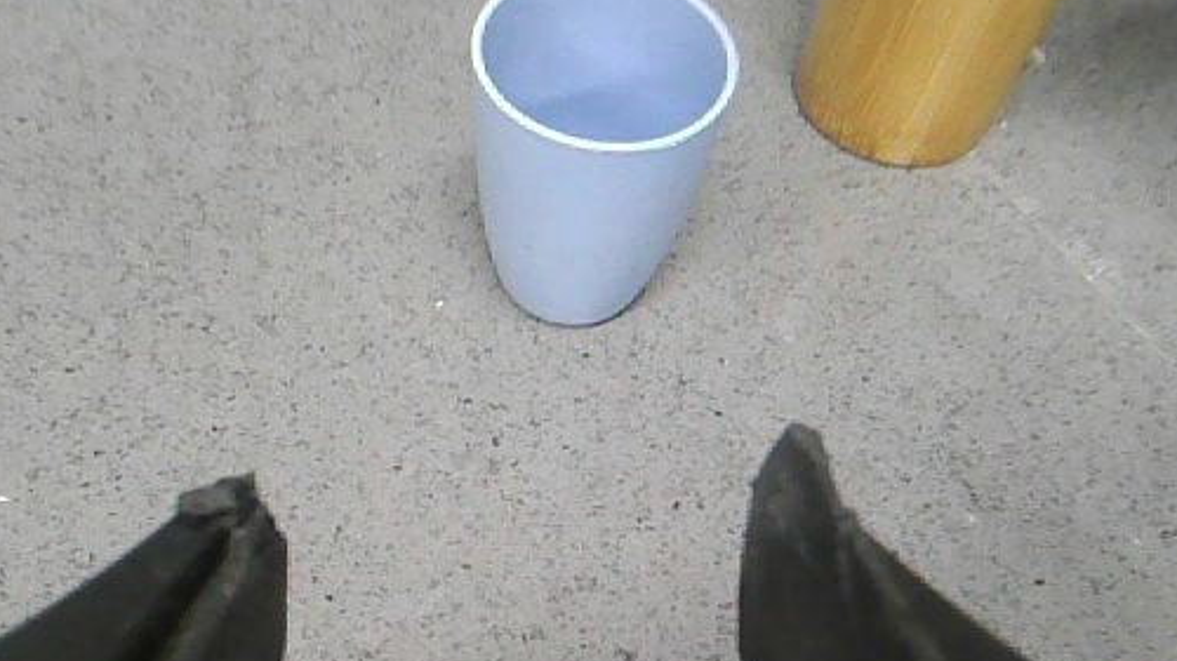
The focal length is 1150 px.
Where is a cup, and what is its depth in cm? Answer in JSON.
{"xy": [608, 69], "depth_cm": 38.3}
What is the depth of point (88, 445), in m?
0.370
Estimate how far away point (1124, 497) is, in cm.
38.5
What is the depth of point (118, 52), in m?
0.476
